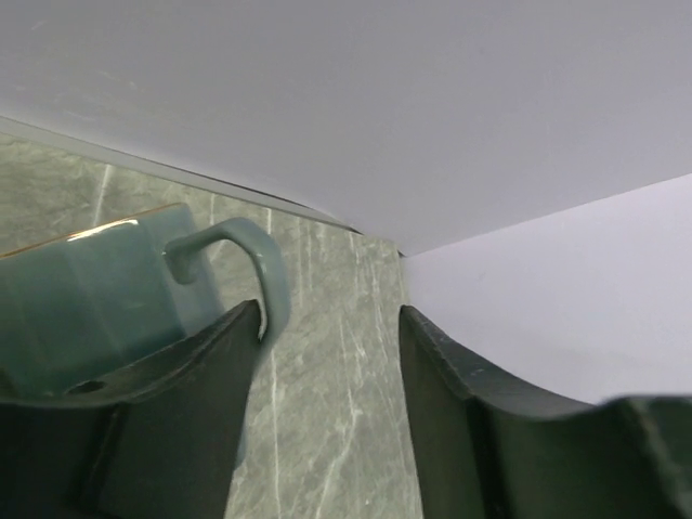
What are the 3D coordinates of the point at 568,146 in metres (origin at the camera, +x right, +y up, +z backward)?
(0.207, 0.105, -0.394)

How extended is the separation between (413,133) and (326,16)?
0.144 meters

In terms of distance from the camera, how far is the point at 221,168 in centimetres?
30.8

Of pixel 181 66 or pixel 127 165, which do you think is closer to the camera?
pixel 181 66

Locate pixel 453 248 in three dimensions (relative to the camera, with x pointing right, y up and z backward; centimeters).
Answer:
(16.9, 1.7, -67.1)

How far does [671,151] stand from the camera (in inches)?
18.01

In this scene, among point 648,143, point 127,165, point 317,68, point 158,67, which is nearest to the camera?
point 158,67

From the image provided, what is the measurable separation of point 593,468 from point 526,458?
0.014m

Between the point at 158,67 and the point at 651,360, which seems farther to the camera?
the point at 651,360

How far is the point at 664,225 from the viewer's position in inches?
21.78

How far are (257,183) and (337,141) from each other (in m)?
0.083

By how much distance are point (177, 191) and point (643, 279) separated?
58.4cm

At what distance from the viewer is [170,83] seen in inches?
8.06

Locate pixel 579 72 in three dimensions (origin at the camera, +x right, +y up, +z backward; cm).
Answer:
(15.2, 12.2, -27.4)

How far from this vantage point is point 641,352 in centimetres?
55.5

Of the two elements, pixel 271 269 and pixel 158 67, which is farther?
pixel 158 67

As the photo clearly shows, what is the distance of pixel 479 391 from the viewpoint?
7.5cm

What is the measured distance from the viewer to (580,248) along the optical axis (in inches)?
23.35

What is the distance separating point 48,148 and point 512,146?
1.122ft

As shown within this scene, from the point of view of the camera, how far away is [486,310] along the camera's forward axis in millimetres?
642

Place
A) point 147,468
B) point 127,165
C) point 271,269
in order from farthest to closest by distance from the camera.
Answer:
point 127,165 > point 271,269 > point 147,468

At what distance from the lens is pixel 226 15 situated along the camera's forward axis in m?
0.172

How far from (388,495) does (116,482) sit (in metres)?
0.412
